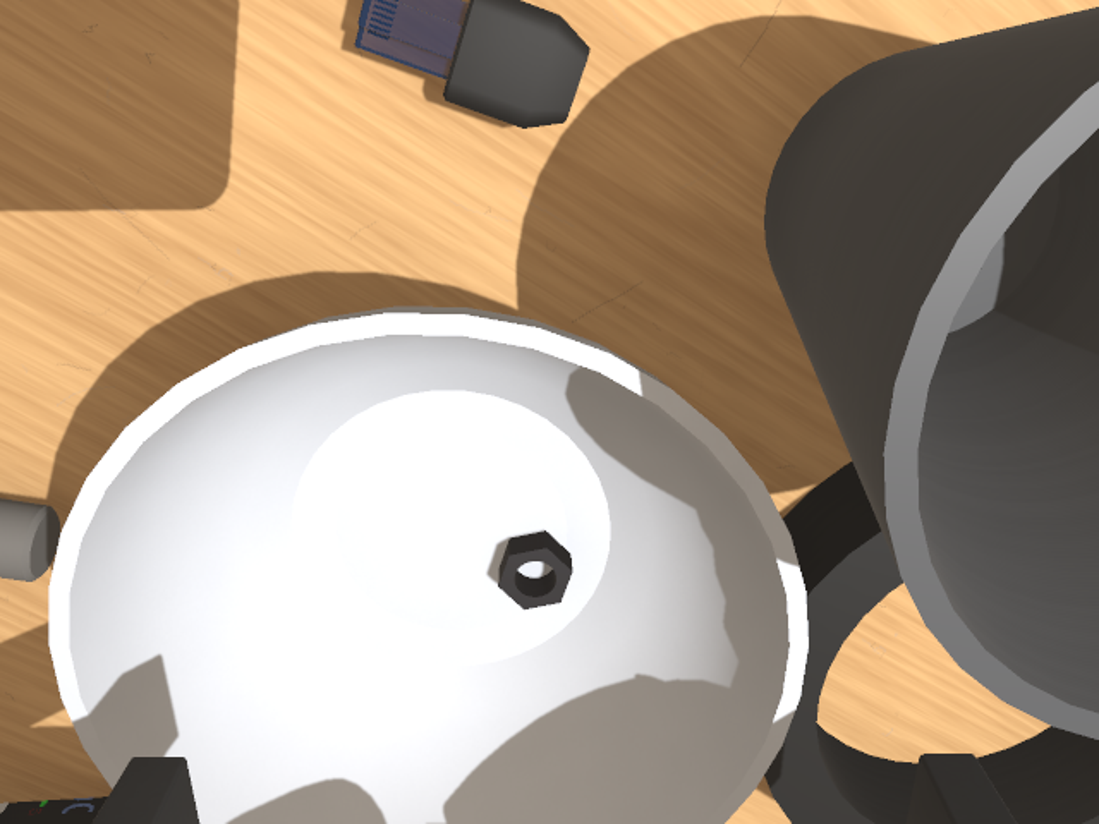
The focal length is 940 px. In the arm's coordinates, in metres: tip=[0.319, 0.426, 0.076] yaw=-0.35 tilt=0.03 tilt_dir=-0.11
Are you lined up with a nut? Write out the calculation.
Nut: at (540, 586)
Where the gripper would land: (542, 564)
Offset right in the image: about 0.000 m
Offset up in the image: about -0.003 m
Image right, in the arm's axes = (cos(yaw), sin(yaw)) = (cos(-0.35), sin(-0.35)) = (0.939, -0.343)
Image up, in the arm's axes = (-sin(yaw), cos(yaw)) = (0.343, 0.939)
Move = offset right * image right + offset up * image up = 0.000 * (0.939, -0.343) + (-0.003) * (0.343, 0.939) = (-0.001, -0.003) m
Goal = tip + move = (0.319, 0.426) + (-0.001, -0.003) = (0.318, 0.423) m
Length of the move = sqrt((-0.001)^2 + (-0.003)^2) = 0.003 m
Lined up (within 0.02 m)? 0.003 < 0.02, so yes
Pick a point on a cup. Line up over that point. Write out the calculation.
Cup: at (1015, 352)
Where the gripper would land: (542, 564)
Offset right in the image: about 0.081 m
Offset up in the image: about 0.049 m
Image right, in the arm's axes = (cos(yaw), sin(yaw)) = (cos(-0.35), sin(-0.35)) = (0.939, -0.343)
Image up, in the arm's axes = (-sin(yaw), cos(yaw)) = (0.343, 0.939)
Move = offset right * image right + offset up * image up = 0.081 * (0.939, -0.343) + 0.049 * (0.343, 0.939) = (0.093, 0.018) m
Goal = tip + move = (0.319, 0.426) + (0.093, 0.018) = (0.412, 0.444) m
Length of the move = sqrt(0.093^2 + 0.018^2) = 0.095 m
Already lined up (within 0.02 m)? 0.095 >= 0.02, so no
